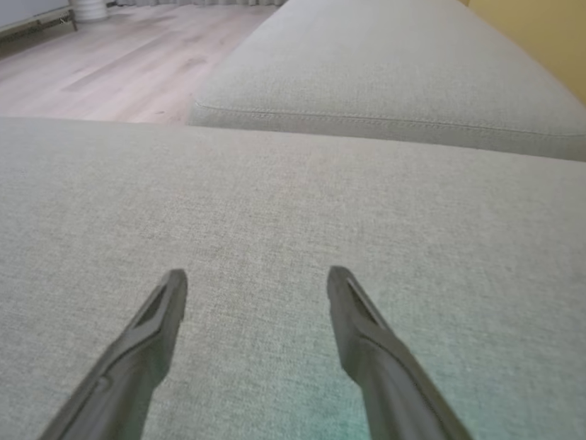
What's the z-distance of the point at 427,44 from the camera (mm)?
595

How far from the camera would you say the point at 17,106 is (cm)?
135.5

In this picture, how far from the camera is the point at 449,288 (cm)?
16.3

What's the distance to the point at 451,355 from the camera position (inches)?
5.4

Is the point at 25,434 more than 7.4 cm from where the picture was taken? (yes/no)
yes

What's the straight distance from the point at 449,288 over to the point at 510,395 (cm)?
4.9

